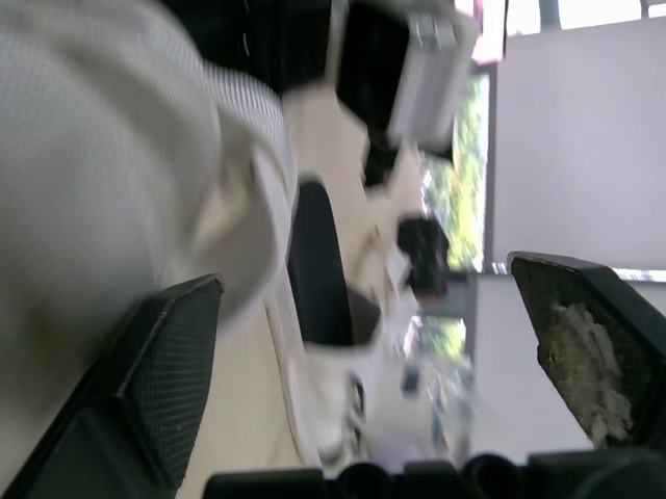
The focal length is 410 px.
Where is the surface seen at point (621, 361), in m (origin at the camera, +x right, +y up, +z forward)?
(0.046, -0.017, 0.063)

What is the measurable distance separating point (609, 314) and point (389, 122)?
9.3cm

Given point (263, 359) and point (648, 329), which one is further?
point (263, 359)

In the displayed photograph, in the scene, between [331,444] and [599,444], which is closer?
[599,444]

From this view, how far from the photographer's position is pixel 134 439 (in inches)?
2.37

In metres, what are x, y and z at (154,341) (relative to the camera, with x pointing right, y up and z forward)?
(-0.029, -0.014, 0.065)

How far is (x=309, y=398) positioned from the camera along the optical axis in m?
0.263

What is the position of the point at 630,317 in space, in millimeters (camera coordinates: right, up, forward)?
(47, -10, 64)

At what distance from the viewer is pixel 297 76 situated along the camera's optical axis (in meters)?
0.151

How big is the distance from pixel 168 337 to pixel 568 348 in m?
0.073

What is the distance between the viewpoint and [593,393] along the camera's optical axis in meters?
0.069

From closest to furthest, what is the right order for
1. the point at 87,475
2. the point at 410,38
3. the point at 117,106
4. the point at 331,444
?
the point at 87,475
the point at 117,106
the point at 410,38
the point at 331,444

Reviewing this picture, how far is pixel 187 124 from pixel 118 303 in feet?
0.135

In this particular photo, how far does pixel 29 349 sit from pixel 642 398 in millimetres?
101

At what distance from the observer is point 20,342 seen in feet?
0.224

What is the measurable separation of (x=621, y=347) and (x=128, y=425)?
0.077 meters

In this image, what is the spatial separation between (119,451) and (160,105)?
0.209ft

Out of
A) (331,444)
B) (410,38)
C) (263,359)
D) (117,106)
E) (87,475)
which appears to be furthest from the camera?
(331,444)

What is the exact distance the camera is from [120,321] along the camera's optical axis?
0.257ft

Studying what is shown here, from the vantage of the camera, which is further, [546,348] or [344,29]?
[344,29]

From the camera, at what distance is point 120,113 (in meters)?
0.077

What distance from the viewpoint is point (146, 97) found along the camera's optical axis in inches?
3.12

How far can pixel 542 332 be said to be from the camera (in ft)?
0.280
